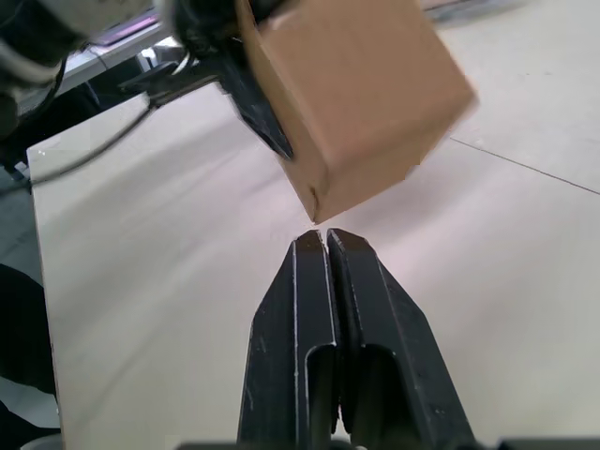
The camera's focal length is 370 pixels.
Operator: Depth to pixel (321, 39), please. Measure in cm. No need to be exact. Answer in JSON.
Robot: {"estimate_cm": 13}
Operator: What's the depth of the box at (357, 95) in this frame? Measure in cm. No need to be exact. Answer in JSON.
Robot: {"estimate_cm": 12}
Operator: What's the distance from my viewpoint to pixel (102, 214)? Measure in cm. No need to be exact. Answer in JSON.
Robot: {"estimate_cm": 40}
